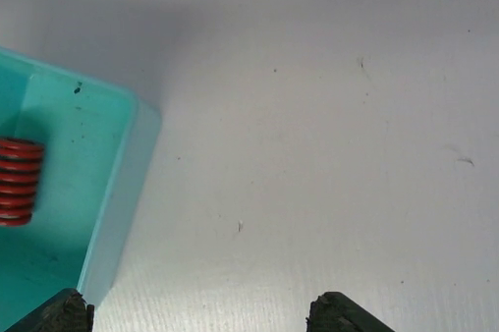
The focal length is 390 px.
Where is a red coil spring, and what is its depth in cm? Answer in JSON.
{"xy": [16, 181], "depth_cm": 23.6}
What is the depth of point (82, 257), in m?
0.26
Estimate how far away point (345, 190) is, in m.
0.23
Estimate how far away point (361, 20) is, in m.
0.21
